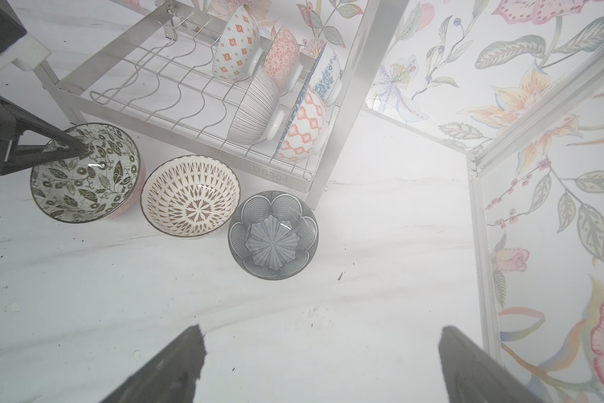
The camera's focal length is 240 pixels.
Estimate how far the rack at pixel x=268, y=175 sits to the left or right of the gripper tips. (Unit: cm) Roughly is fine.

left: 7cm

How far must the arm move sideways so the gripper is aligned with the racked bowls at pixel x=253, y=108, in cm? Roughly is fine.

left: 8cm

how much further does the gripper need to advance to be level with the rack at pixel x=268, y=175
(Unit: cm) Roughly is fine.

27cm

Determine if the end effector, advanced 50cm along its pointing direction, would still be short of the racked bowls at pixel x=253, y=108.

no

